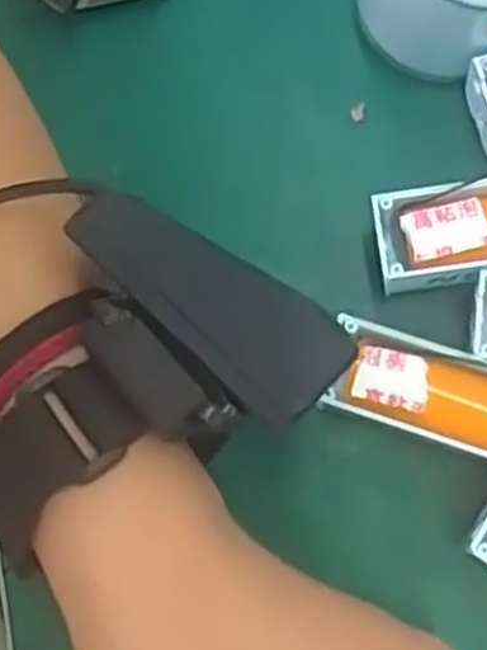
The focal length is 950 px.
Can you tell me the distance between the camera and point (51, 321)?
0.758ft

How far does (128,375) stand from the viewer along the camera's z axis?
0.22 meters

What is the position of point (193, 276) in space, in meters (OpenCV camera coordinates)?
(-0.011, -0.011, 0.216)

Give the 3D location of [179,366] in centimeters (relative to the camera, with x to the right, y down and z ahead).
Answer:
(-1.4, 0.9, 21.6)

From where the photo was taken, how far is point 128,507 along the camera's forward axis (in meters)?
0.22

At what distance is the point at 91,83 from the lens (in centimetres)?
32.7

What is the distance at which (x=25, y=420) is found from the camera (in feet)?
0.74

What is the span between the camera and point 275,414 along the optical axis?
21.8 cm

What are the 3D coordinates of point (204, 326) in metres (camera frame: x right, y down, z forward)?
(-0.008, 0.000, 0.215)

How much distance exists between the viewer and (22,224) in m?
0.24

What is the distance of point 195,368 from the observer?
0.707 feet

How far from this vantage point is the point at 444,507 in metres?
0.29
